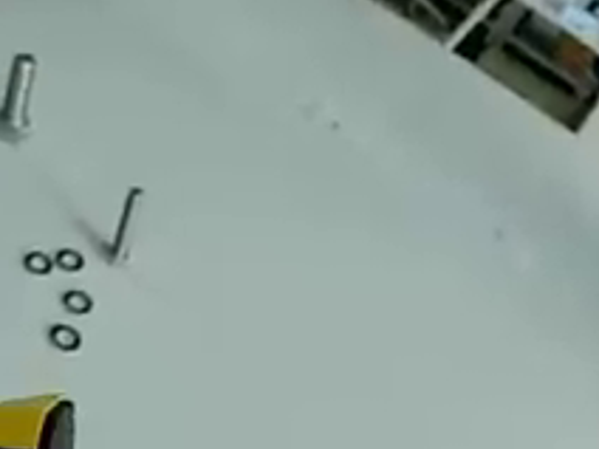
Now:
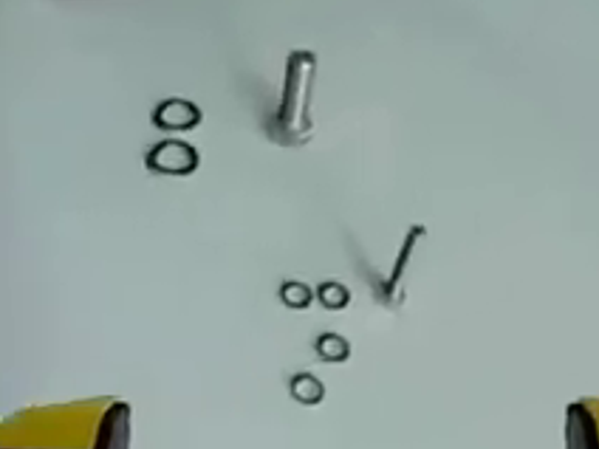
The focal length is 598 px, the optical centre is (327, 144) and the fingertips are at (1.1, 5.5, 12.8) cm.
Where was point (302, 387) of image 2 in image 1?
[61, 335]
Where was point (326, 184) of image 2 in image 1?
[49, 170]
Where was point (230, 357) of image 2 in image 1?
out of view
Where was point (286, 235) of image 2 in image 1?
[19, 217]
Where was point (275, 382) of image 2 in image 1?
[35, 335]
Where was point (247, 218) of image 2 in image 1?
out of view
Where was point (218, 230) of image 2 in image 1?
out of view
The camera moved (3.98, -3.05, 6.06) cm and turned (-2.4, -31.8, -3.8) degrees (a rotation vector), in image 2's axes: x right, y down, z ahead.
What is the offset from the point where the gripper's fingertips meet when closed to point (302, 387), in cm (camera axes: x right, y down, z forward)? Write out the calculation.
In image 1: (61, 335)
Lens distortion: too large to triangulate
Depth by eye ≈ 28.4 cm
Right of the camera ≈ -1.3 cm
Down from the camera ≈ 12.2 cm
Offset = (right, down, depth) - fingertips = (-1.3, 12.2, 28.4) - (1.1, 5.5, 12.8) = (-2.4, 6.7, 15.6) cm
Between the fingers? no
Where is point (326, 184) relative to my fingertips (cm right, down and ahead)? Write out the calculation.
In image 1: (49, 170)
Lens distortion: too large to triangulate
Depth by eye ≈ 39.4 cm
Right of the camera = (x - centre x) * depth / focal length = (326 - 327) * 39.4 / 598 = -0.1 cm
Down from the camera = (y - centre y) * depth / focal length = (184 - 144) * 39.4 / 598 = 2.6 cm
Offset = (right, down, depth) - fingertips = (-0.1, 2.6, 39.4) - (1.1, 5.5, 12.8) = (-1.2, -2.9, 26.6) cm
Between the fingers? no
